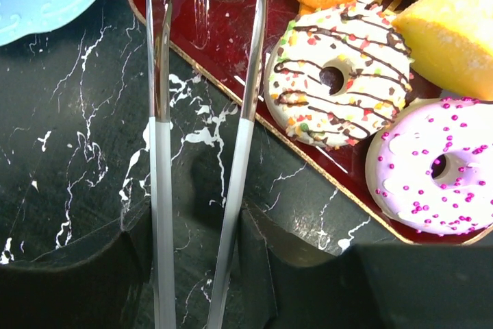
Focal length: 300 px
Input: In the camera image, which side of the hand is the pink donut at [447, 203] on: right or left?
Output: right
Input: Is the dark red tray at [211, 22] within 10 inches of the gripper's fingertips, taking the shortest straight path? True or false?
Output: True.
Input: Which direction must the yellow cake at [449, 29] be moved, horizontally, to be centred in the photograph?
Output: left
Input: Does sliding the dark red tray at [211, 22] across to the yellow cake at [449, 29] bring it closer to the camera or take it farther from the camera?
Output: closer
